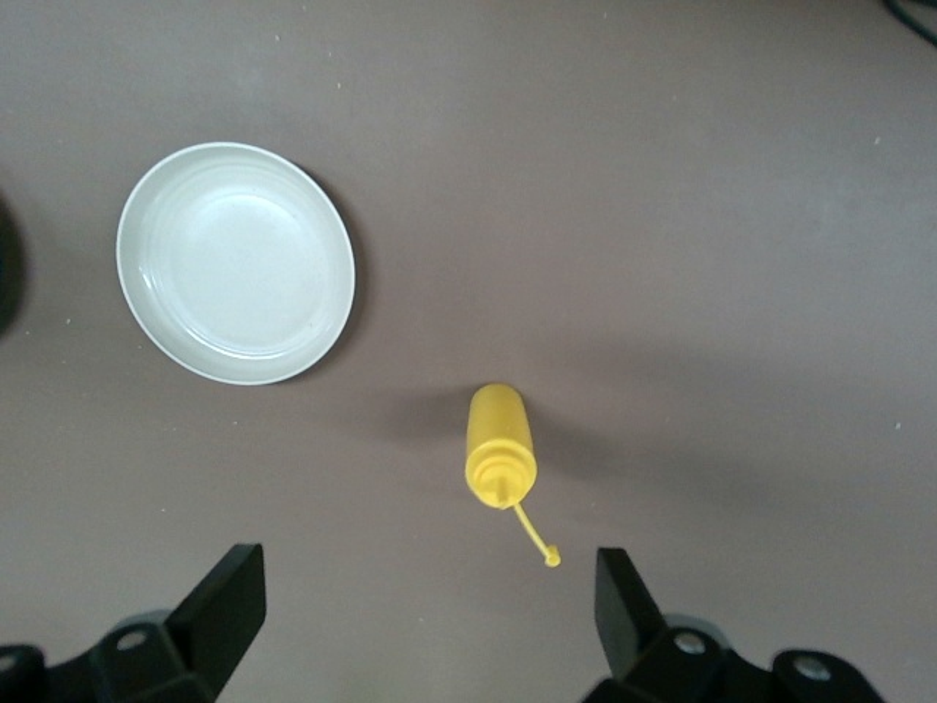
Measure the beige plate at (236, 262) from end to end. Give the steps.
Real size ≈ 19.9 cm
Edge pixels: (146, 174), (325, 353)
Size in pixels = sqrt((325 - 146)^2 + (353 - 174)^2) = 253 px
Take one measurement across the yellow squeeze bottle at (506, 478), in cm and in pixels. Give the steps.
Real size ≈ 4.5 cm
Edge pixels: (468, 487), (535, 472)
Size in pixels = sqrt((535 - 468)^2 + (487 - 472)^2) = 69 px
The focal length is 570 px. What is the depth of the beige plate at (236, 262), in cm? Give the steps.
Distance = focal length * real size / size in pixels = 570 * 19.9 / 253 = 44.8 cm
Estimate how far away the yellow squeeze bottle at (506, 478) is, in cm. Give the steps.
Distance = focal length * real size / size in pixels = 570 * 4.5 / 69 = 37.2 cm
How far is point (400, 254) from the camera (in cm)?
48.1
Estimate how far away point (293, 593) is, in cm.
57.1
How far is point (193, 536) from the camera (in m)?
0.558
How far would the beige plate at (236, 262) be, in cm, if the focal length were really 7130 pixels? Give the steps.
Distance = focal length * real size / size in pixels = 7130 * 19.9 / 253 = 560.8 cm
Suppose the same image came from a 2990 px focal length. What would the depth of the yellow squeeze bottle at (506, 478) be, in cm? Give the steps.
Distance = focal length * real size / size in pixels = 2990 * 4.5 / 69 = 195.0 cm
